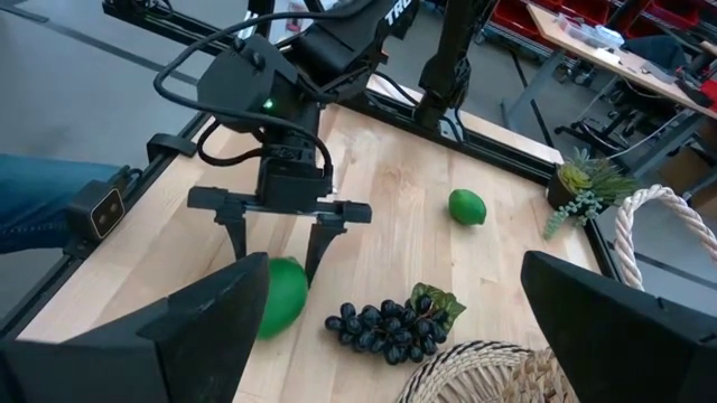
<question>Where's the basket at (484, 371) relative to the claw, left or right?</question>
<answer>right</answer>
<question>Is the green lime at (287, 275) found on the right side of the jaws from the camera's view? True or false?</question>
<answer>false</answer>
<question>how much up/down does the arm need to go, in the gripper frame, to face the basket at (484, 371) straight on
Roughly is fine.</question>
<answer>down 28 centimetres</answer>
